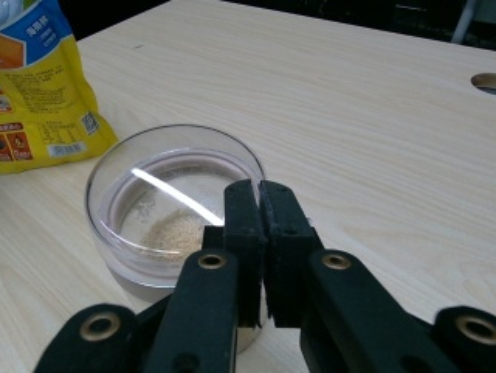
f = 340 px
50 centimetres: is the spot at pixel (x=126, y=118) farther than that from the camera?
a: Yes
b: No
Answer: b
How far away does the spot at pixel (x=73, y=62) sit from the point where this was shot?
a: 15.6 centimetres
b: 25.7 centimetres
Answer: b
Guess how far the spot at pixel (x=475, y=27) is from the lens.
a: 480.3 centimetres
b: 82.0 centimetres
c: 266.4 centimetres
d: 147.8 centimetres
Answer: d
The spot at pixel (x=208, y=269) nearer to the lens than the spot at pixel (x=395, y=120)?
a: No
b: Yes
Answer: b
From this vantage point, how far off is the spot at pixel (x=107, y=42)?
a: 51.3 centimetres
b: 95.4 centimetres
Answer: a
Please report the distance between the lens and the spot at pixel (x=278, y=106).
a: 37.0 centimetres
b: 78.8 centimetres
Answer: a
